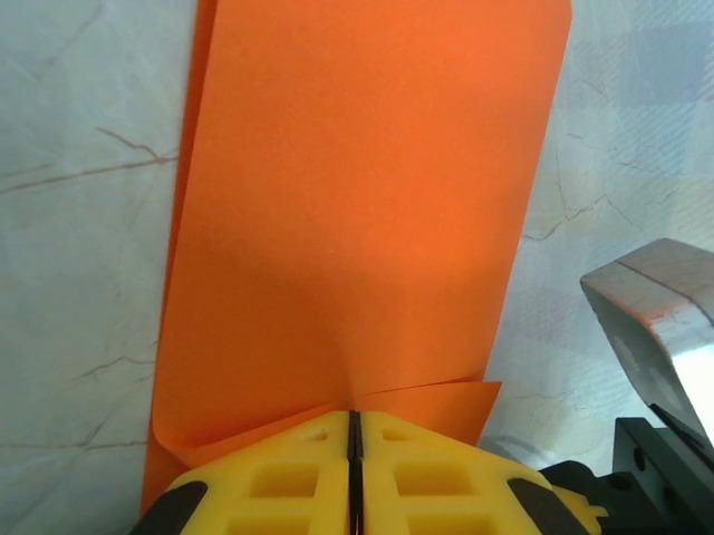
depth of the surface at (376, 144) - 82 mm
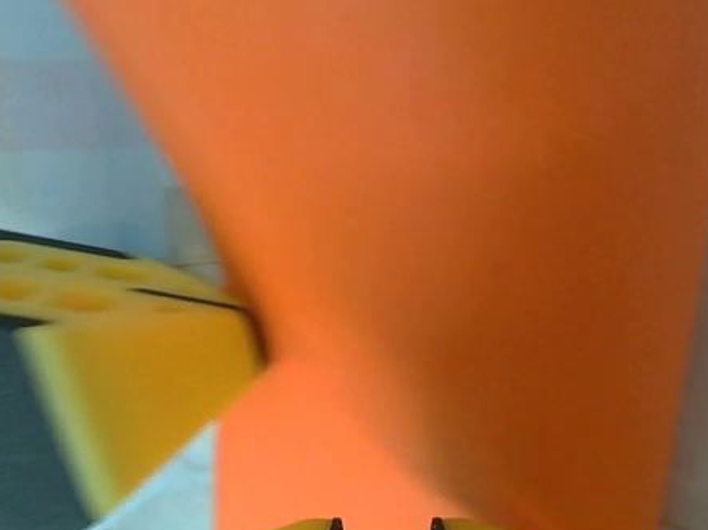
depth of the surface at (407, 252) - 95 mm
